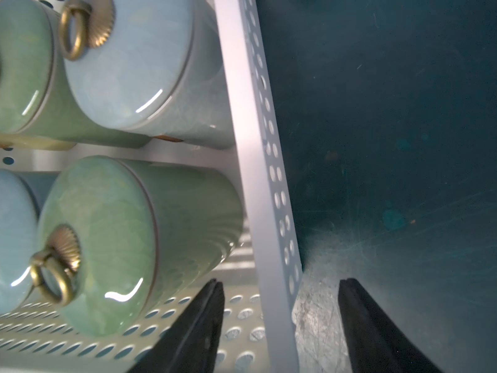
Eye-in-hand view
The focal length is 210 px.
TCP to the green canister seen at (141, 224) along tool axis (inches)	0.6
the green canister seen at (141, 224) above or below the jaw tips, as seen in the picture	above
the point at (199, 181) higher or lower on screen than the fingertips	higher
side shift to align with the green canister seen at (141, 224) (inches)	left by 2.7
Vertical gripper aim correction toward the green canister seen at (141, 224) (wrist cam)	up
